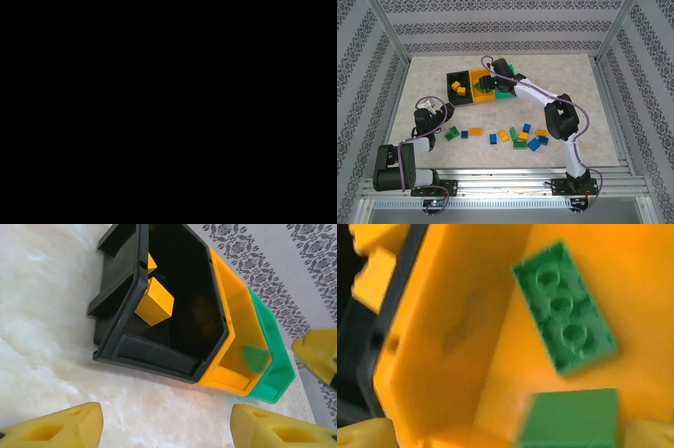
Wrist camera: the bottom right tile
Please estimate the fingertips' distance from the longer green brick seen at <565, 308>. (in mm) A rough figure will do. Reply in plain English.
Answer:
120 mm in a straight line.
